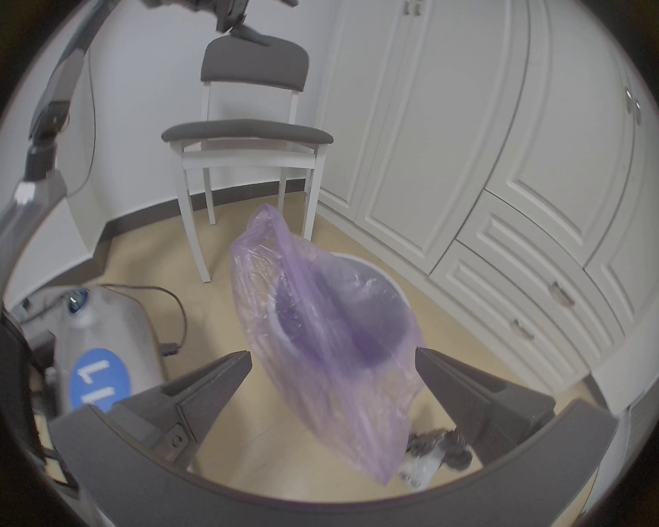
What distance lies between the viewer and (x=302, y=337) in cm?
20.0

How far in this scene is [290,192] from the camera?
117.8 centimetres

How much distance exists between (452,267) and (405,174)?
0.364 m

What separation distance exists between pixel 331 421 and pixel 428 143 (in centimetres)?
70.6

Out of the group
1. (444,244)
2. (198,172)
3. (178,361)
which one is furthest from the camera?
(198,172)

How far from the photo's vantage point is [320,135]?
0.361 m

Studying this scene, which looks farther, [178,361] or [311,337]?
[178,361]

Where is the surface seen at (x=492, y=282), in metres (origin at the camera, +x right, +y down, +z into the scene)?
(0.532, 0.058, 0.450)

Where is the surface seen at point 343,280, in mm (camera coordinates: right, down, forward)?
(21, 23, 266)

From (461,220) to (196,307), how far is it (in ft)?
2.777

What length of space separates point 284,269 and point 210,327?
0.340 m

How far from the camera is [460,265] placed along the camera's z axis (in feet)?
1.717

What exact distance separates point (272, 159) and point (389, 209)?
473mm

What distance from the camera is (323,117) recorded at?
0.694 m

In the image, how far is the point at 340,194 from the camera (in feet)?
2.657

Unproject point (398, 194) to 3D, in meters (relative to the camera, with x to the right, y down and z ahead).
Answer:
(0.256, -0.261, 0.606)

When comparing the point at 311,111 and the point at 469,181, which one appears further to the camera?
the point at 311,111

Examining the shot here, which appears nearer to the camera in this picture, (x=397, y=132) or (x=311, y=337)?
(x=311, y=337)

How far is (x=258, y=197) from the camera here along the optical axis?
1.025 metres

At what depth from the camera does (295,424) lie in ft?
0.945

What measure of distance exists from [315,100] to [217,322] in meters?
1.101

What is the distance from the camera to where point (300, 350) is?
189mm

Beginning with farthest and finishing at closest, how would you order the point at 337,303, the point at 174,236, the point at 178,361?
the point at 174,236 > the point at 178,361 > the point at 337,303
